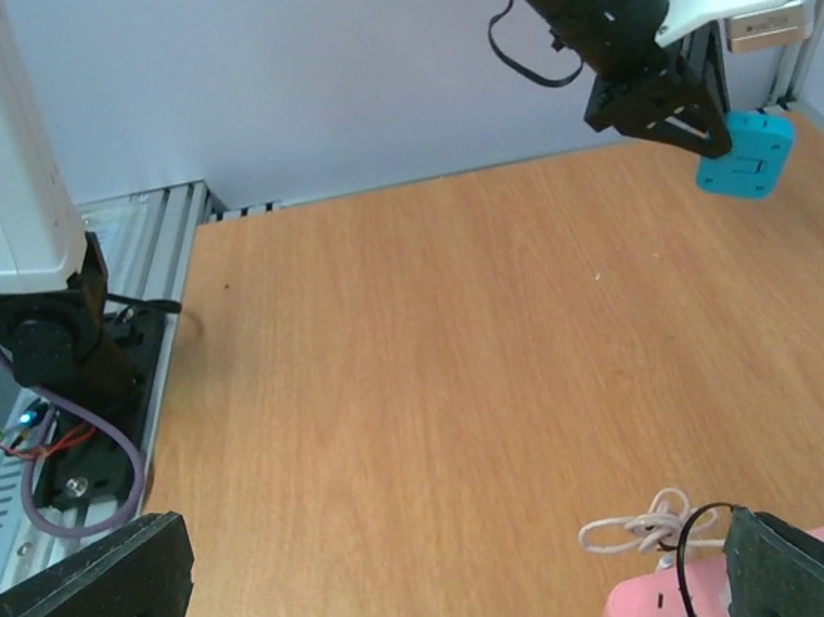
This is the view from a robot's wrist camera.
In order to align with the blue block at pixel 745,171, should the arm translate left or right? Pretty sure it's right.
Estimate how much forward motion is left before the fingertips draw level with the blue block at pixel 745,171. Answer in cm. The blue block at pixel 745,171 is 35.6 cm ahead.
